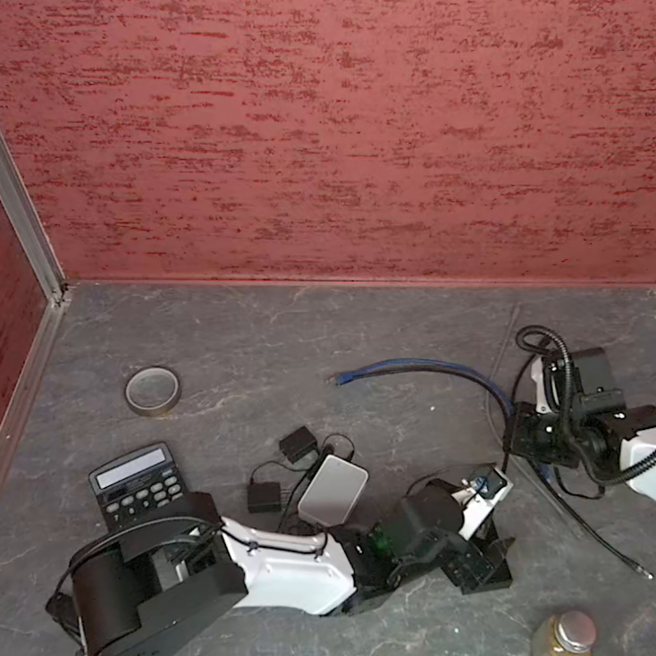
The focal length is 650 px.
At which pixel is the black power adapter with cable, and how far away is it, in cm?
(263, 497), 95.7 cm
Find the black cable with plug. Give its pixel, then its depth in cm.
(640, 568), 88.4 cm
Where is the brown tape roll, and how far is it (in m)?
(152, 391), 1.084 m
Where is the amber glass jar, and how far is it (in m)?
(562, 641), 0.734 m
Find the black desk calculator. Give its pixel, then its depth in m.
(145, 483), 0.944 m
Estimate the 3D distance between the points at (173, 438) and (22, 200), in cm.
49.1
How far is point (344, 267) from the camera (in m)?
1.253
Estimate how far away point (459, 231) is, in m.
1.176
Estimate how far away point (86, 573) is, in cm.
49.6
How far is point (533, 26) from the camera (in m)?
0.889
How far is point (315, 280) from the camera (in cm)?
127.8
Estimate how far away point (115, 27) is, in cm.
89.4
